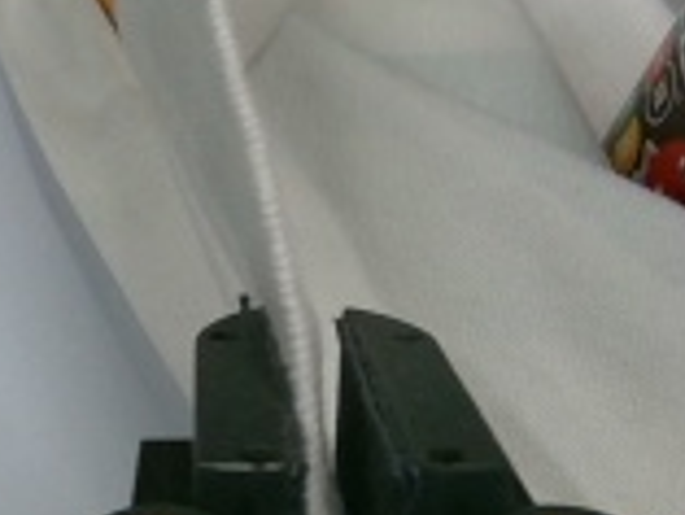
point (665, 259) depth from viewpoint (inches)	5
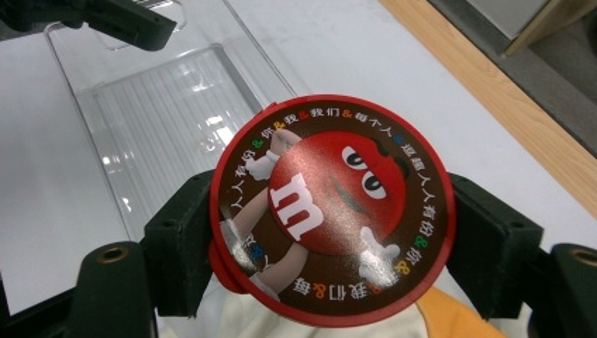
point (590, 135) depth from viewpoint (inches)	45
